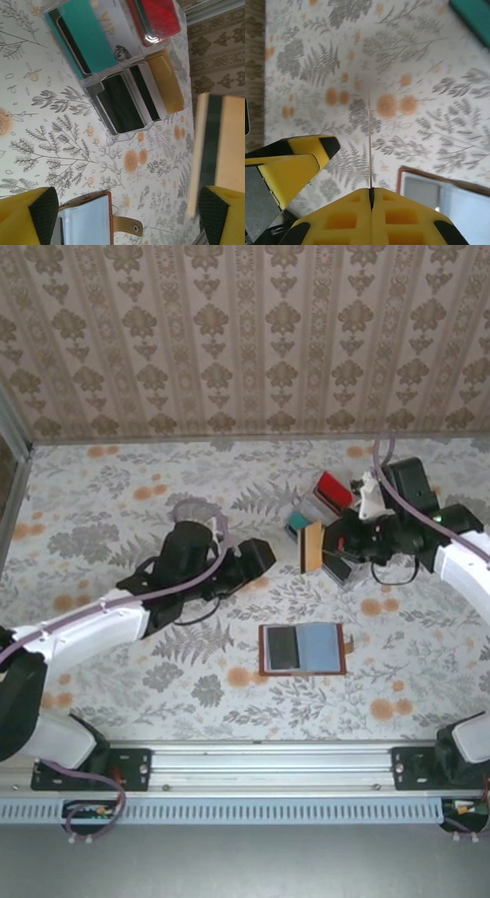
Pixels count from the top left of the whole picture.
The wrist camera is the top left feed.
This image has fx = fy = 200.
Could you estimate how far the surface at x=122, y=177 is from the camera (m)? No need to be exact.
approx. 0.33 m
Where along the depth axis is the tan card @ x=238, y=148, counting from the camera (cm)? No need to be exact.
approx. 14 cm
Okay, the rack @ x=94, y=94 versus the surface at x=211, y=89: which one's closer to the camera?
the rack @ x=94, y=94
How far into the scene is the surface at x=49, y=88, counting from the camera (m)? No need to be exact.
approx. 0.23 m
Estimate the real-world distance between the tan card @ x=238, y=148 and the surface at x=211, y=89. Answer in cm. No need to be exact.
approx. 59 cm
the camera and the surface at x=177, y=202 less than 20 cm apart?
no
